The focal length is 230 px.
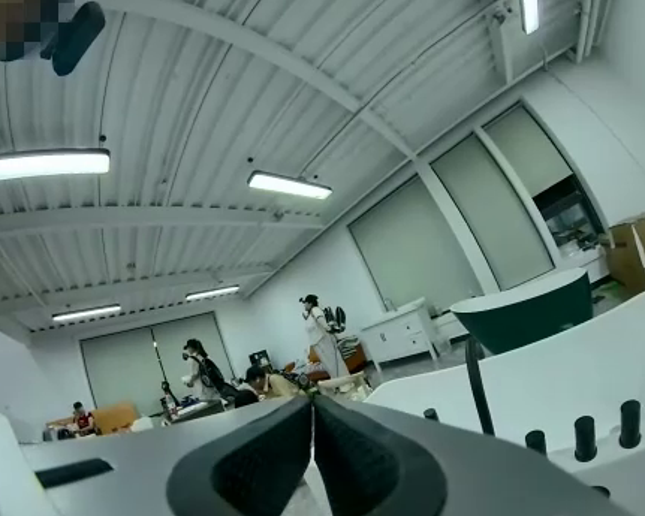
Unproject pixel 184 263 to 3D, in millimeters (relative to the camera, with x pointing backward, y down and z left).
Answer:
(-3610, 64, 2420)

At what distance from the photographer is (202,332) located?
4908mm

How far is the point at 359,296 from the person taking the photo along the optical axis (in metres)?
4.085

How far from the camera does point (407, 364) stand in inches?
119.19

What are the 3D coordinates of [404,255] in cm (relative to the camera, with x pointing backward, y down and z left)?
(-361.0, -6.3, -134.2)

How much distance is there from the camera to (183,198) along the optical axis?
7.593 ft

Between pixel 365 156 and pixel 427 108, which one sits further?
pixel 365 156

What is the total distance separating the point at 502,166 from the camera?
2.532 m

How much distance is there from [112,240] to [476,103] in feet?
16.417

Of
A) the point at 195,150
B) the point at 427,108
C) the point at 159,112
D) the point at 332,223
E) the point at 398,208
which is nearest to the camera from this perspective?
the point at 159,112

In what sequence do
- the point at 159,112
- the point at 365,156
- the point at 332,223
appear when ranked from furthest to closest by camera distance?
the point at 332,223 → the point at 365,156 → the point at 159,112

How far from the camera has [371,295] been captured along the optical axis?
12.901ft

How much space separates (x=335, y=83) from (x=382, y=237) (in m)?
2.519

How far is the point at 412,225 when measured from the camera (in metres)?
3.509

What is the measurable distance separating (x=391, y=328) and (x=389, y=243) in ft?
4.705

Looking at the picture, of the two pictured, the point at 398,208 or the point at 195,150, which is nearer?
the point at 195,150

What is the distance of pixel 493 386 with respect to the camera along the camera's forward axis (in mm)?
804

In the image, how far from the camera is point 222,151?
2.051 meters

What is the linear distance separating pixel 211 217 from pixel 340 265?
98.83 inches

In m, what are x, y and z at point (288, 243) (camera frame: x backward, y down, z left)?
(-4.750, -0.321, 0.723)

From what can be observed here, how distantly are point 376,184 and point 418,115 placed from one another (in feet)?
3.941

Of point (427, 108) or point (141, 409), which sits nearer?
point (427, 108)

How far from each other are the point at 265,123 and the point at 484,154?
2.862 meters
